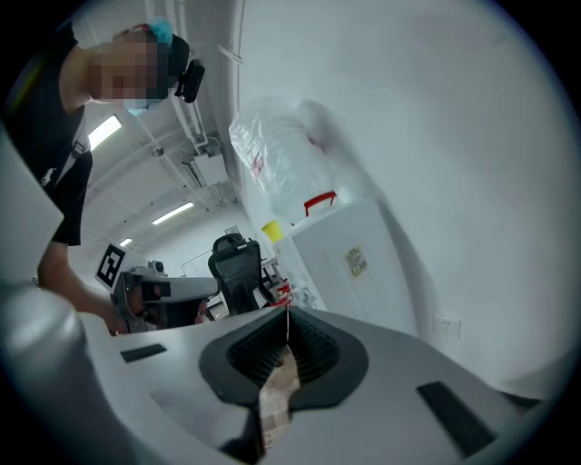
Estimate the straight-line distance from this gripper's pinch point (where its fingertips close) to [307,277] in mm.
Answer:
177

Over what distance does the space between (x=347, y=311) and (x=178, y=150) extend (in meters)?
3.227

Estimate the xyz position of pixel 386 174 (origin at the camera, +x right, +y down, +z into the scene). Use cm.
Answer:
(24.8, -16.4, 29.4)

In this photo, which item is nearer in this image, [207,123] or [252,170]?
[252,170]

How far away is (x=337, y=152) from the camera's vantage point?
397mm

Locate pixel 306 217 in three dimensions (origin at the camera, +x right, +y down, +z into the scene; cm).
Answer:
(4.5, -5.8, 38.1)

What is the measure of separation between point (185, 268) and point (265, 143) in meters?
4.736

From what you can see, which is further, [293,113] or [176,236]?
[176,236]

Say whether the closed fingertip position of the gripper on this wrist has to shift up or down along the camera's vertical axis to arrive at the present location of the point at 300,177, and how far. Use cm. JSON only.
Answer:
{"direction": "up", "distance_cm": 21.7}

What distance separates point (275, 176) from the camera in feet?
1.232

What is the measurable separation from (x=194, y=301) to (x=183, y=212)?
485.1 cm

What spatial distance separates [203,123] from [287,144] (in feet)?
8.830

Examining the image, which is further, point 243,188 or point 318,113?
point 243,188

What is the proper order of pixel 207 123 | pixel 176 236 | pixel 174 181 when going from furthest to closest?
pixel 176 236, pixel 174 181, pixel 207 123

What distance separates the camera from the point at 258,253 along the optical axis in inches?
47.38

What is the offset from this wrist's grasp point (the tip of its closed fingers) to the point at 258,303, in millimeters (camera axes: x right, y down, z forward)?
(-243, 456, 880)

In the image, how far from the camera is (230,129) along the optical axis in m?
0.415

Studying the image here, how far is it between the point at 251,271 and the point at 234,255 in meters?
0.216

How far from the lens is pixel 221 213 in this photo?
4446mm

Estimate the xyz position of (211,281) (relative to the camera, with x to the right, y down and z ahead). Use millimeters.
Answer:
(-109, 60, 168)

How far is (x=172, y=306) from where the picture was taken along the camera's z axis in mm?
141

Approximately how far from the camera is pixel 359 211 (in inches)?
12.86

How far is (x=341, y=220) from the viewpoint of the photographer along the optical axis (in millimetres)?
307

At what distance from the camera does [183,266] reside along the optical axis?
11.878 feet

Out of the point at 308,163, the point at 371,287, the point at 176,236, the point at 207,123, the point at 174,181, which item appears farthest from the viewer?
the point at 176,236

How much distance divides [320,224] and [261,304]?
0.956m

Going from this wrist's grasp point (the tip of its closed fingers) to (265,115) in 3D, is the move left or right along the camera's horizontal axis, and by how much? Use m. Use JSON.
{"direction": "left", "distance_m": 0.074}
